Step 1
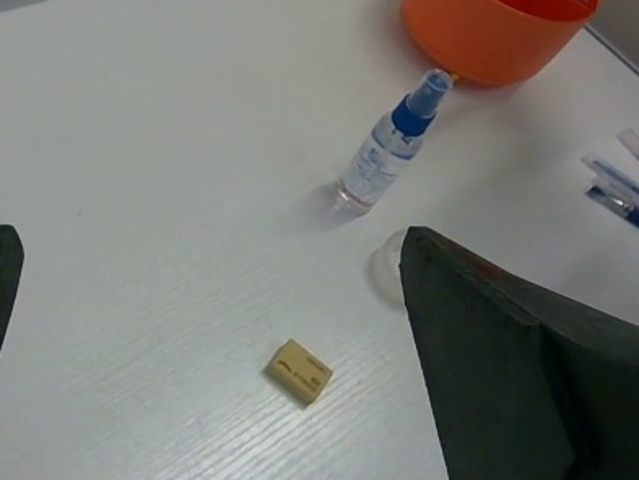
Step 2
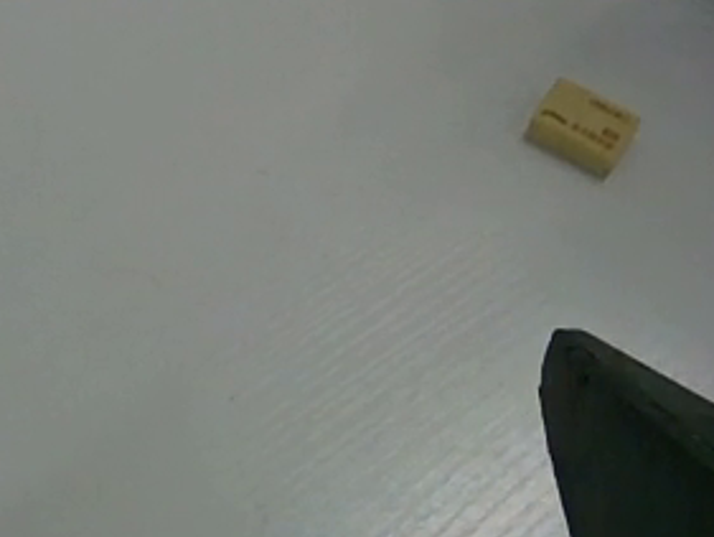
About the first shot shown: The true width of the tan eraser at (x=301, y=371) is 3 cm.
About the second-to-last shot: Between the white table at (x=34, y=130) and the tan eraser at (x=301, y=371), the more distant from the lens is the white table.
